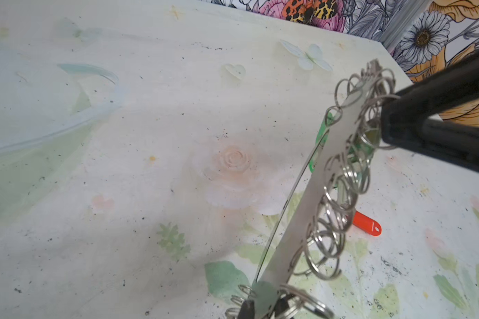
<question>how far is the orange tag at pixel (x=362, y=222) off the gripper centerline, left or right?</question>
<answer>Probably 12 cm right.</answer>
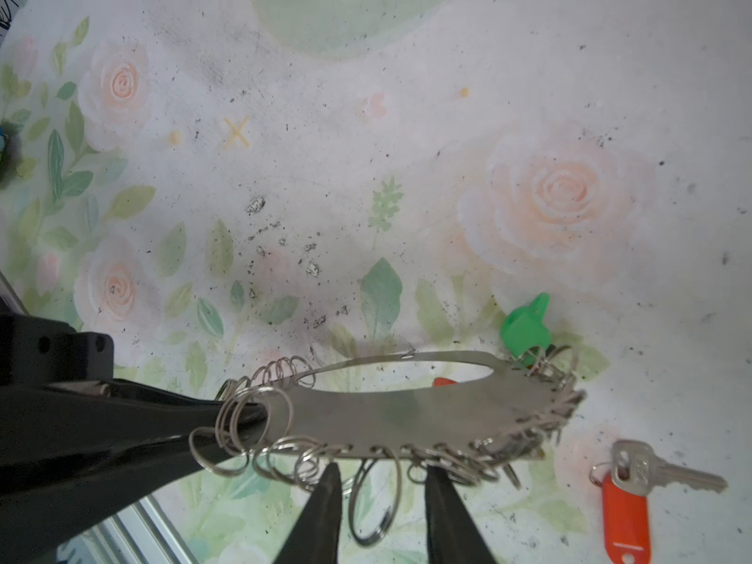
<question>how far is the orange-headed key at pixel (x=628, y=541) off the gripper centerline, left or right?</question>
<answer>Probably 14 cm right.</answer>
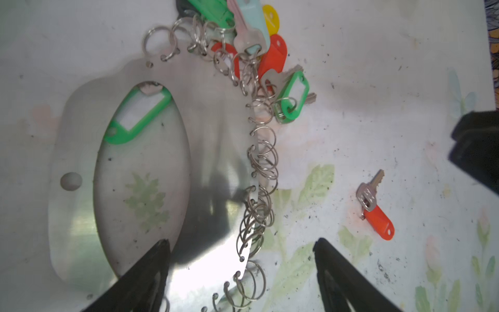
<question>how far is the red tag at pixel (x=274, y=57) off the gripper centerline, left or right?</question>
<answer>Probably 3 cm right.</answer>
